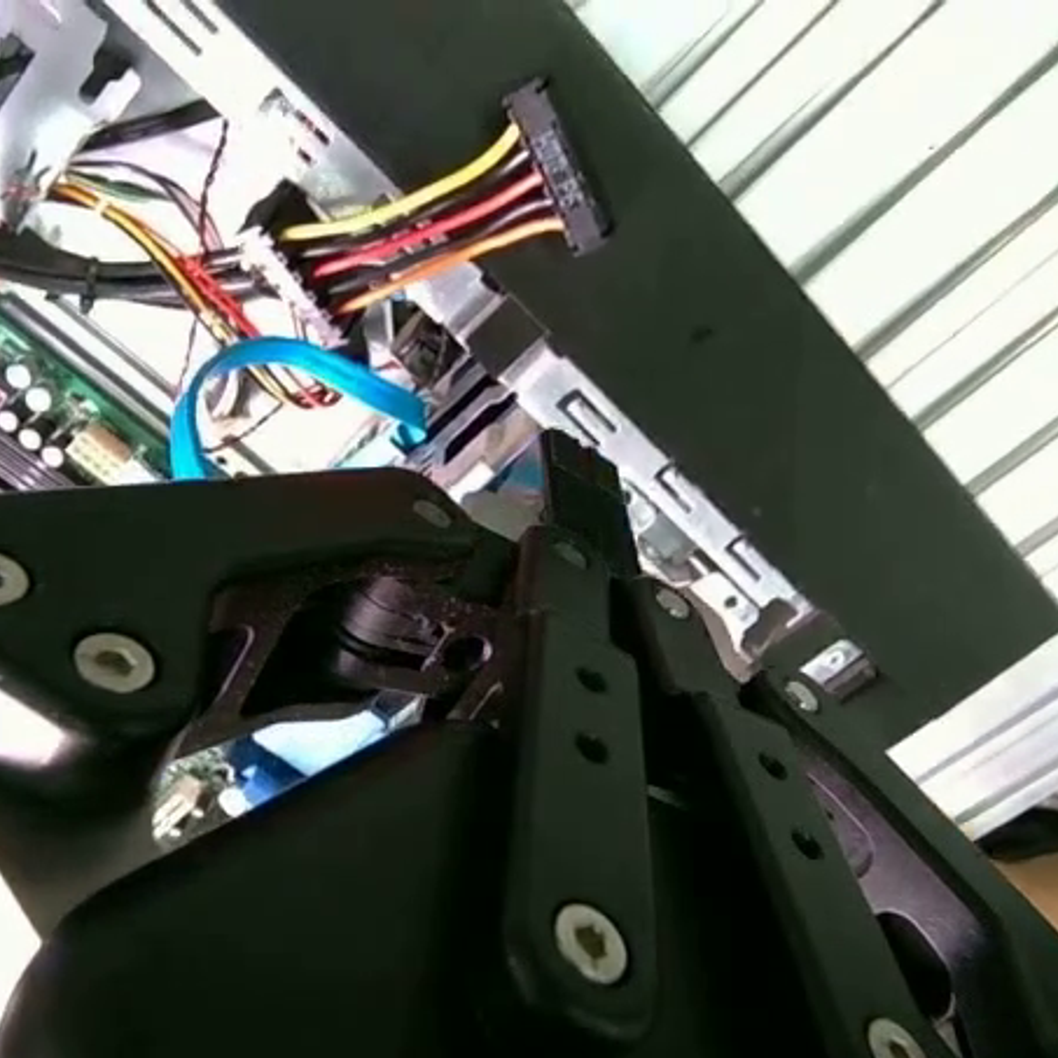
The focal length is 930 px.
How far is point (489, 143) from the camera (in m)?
0.14
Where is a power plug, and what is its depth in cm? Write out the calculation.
Location: (545, 171)
Endpoints: (524, 87), (596, 249)
Size in pixels = sqrt((596 - 524)^2 + (249 - 87)^2) = 177 px
Actual size: about 2.4 cm
Depth = focal length * actual size / size in pixels = 930 * 2.4 / 177 = 12.6 cm
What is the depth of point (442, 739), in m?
0.09
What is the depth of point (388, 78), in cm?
13.6
